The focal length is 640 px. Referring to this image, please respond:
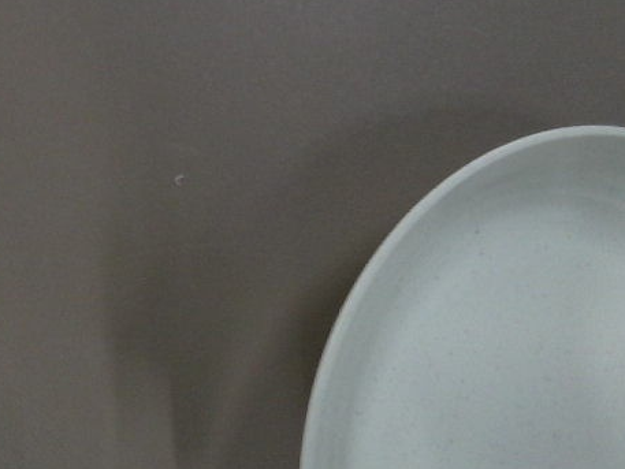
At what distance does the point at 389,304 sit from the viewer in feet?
0.60

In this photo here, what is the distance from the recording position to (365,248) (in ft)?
0.65

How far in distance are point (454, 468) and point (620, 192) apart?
0.341 ft

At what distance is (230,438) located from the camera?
0.594 feet

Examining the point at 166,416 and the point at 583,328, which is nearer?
the point at 166,416

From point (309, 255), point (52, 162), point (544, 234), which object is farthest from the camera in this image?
point (544, 234)

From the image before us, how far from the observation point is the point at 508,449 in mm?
208

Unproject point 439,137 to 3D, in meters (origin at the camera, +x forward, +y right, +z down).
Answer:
(0.206, 0.041, -0.031)

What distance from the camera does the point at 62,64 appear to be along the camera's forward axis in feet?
0.53

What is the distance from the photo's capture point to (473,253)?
7.98 inches

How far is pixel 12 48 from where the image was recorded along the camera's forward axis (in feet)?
0.52

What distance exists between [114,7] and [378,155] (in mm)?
88

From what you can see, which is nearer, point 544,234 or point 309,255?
point 309,255

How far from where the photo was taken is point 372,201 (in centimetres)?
19.7

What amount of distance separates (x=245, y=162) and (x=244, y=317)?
4.5cm

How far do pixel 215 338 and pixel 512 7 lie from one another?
14.6cm

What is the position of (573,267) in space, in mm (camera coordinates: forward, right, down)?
(219, 87, 11)

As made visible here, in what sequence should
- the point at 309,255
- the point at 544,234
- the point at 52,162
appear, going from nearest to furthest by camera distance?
the point at 52,162 → the point at 309,255 → the point at 544,234

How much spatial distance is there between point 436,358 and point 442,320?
12 mm

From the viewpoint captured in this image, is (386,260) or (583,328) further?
(583,328)

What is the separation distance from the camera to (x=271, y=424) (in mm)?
186

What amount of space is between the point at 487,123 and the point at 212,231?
0.324 feet

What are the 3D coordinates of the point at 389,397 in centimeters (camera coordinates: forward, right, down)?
(19.2, 2.2, 4.8)
